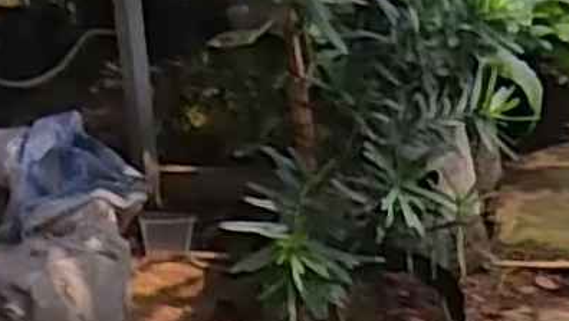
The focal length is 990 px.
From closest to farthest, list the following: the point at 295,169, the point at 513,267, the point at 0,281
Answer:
the point at 295,169 < the point at 0,281 < the point at 513,267

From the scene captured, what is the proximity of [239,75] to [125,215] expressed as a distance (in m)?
0.67

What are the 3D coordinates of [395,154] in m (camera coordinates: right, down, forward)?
(0.126, -0.006, 1.117)

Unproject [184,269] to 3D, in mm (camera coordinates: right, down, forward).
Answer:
(-188, 206, 1858)

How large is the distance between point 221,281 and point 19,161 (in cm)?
42.1

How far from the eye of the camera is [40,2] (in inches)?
100.88

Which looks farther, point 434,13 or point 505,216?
point 505,216

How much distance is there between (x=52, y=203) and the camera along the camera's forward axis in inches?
73.88

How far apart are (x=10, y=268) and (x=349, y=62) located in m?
0.78

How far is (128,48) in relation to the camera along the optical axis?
6.746ft

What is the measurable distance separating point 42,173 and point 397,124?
914 millimetres

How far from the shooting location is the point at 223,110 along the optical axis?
7.858 feet

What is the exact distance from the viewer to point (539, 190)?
1963 millimetres

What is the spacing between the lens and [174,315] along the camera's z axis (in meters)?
1.68

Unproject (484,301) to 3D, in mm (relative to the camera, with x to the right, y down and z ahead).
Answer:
(339, 238, 1661)

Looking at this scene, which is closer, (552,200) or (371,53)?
(371,53)

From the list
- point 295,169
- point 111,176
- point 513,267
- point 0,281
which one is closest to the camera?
point 295,169

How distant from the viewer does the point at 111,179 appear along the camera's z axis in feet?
6.36

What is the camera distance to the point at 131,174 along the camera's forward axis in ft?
6.45

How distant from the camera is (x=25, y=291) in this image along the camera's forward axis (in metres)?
1.55

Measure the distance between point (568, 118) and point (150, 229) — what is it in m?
0.92

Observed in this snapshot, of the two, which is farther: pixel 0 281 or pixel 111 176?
pixel 111 176

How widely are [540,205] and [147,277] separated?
0.76 m
